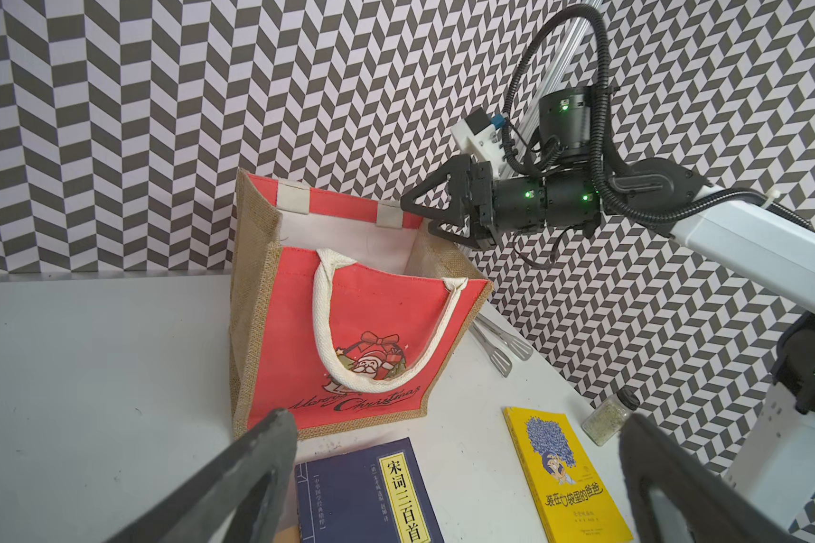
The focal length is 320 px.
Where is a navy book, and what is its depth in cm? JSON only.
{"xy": [361, 494], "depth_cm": 35.1}
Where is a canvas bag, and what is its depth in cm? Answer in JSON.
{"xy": [361, 273], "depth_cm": 29.6}
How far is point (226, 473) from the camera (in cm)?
6.8
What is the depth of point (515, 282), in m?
0.88
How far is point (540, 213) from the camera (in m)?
0.34
